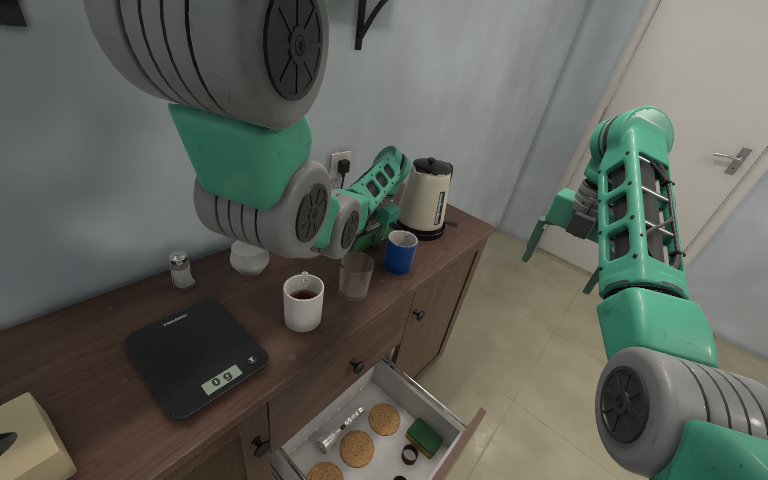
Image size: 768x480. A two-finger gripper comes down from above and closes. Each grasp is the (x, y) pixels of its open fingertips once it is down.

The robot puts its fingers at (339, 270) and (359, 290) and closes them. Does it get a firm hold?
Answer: Yes

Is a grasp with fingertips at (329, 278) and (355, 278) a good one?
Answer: No

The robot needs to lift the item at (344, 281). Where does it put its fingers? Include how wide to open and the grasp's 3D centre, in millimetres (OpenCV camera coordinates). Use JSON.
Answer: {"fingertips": [[337, 280], [374, 280]], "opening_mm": 87, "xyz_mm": [-63, 92, 771]}

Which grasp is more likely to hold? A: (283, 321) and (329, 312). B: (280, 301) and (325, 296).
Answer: B

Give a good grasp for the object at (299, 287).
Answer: [[280, 312], [324, 311]]

